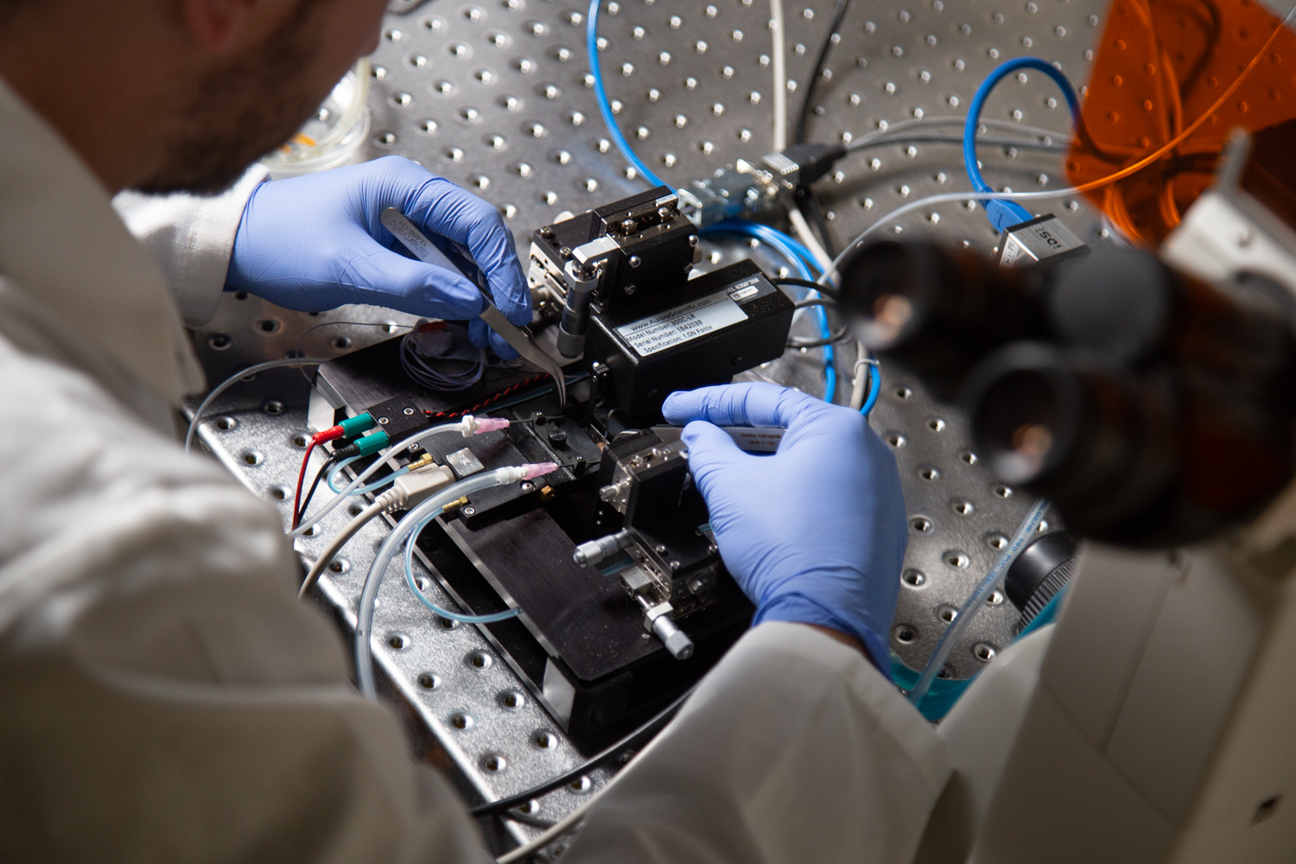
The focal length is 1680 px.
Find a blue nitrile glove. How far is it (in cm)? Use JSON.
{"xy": [363, 254], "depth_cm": 88.5}
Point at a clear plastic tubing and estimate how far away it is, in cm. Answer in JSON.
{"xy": [394, 547], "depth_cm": 77.2}
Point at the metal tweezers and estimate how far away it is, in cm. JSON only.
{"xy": [487, 303], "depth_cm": 87.0}
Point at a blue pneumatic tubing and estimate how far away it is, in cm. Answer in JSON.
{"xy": [801, 269], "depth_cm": 95.9}
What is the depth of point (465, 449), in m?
0.819
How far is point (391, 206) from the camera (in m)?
0.924
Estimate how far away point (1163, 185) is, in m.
1.011
